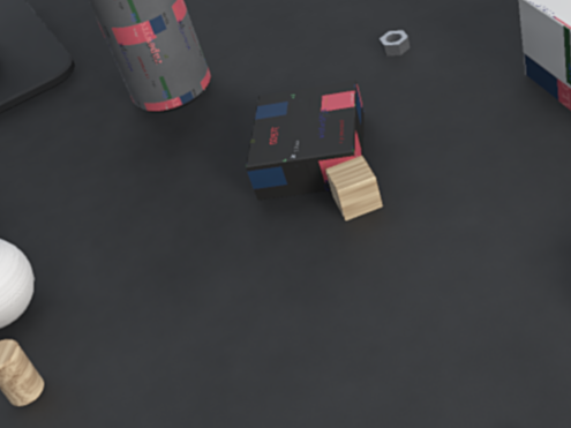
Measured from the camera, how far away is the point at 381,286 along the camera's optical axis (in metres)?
0.491

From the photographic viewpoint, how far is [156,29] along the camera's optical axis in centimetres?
63.3

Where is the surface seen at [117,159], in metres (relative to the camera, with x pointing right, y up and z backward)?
(-0.126, 0.041, -0.651)

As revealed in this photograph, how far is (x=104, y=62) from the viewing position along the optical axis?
0.769 metres

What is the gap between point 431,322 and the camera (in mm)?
463

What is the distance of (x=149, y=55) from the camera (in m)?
0.644

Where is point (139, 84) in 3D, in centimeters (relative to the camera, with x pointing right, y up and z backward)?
(-11.2, 9.9, -66.5)

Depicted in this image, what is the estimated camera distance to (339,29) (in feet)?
2.330

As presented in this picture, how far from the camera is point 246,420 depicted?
0.447 m

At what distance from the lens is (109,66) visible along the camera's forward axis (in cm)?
76.2

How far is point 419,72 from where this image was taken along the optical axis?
0.636 meters
